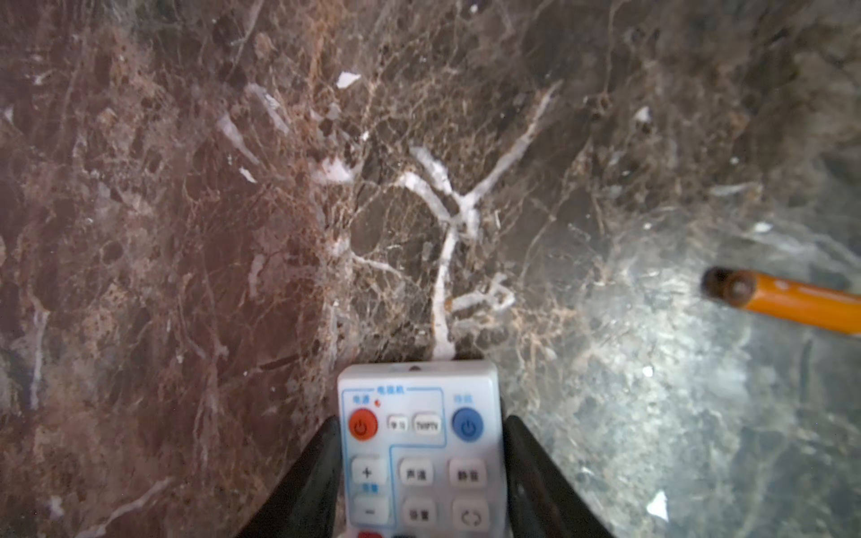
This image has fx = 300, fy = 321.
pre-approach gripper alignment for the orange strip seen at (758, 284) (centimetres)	8.9 right / 4.7 up
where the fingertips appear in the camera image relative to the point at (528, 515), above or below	above
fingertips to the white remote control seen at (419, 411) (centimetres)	1.3
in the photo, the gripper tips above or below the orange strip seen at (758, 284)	below
